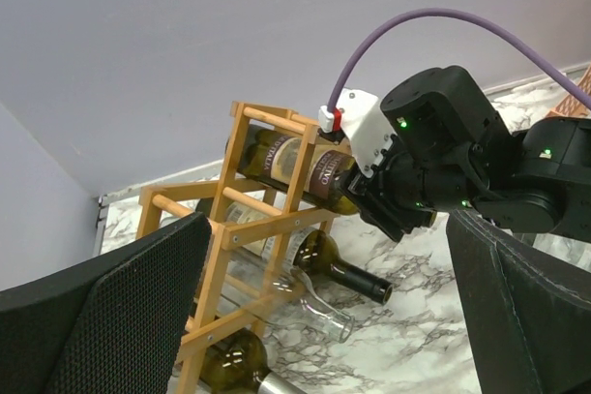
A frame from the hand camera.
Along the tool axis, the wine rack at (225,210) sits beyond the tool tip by 22.0cm.
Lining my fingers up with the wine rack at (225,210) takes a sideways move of 14.7cm left.
